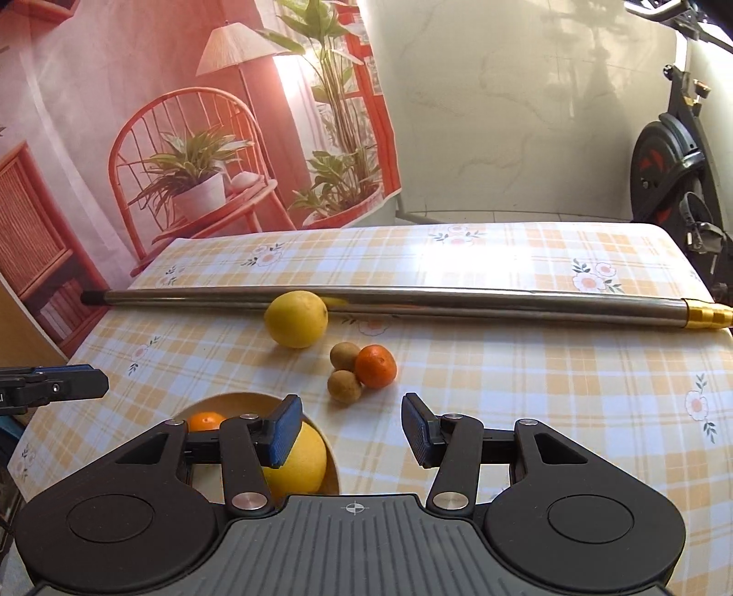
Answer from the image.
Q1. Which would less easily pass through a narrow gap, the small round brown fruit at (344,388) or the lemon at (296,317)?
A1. the lemon

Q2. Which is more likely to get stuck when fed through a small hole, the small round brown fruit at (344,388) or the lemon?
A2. the lemon

